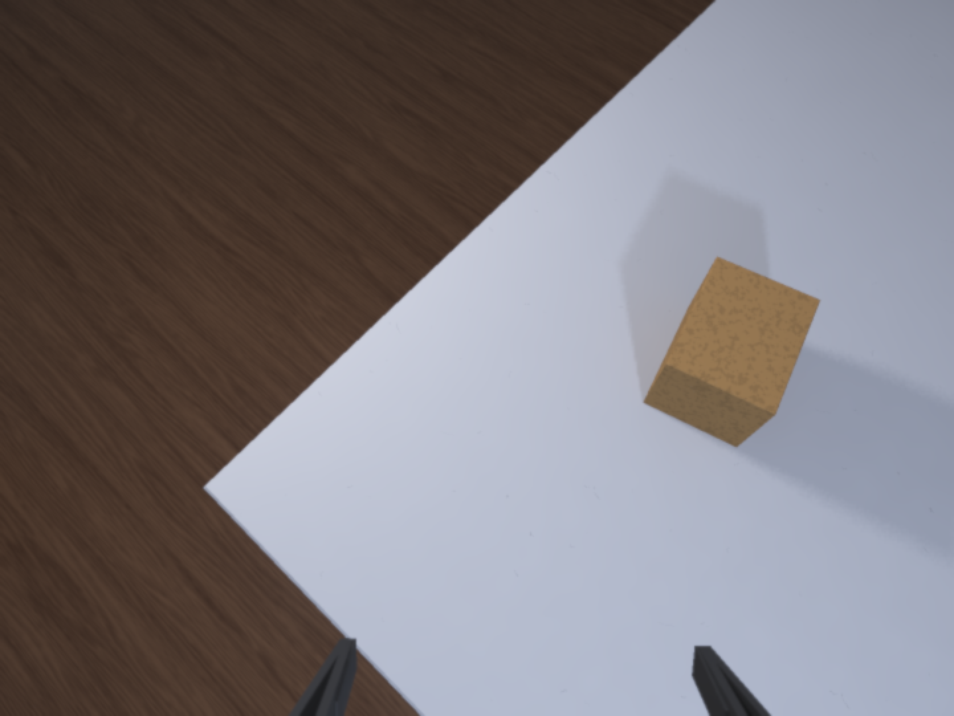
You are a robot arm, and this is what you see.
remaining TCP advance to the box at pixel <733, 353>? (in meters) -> 0.279 meters.
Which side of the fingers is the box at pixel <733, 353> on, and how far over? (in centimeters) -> 14.3 centimeters right.
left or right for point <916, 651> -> Right.
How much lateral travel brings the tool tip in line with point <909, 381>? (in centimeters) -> 29.1 centimeters right.
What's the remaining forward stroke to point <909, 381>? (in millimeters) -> 340 millimeters.
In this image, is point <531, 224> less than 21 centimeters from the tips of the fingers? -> No.
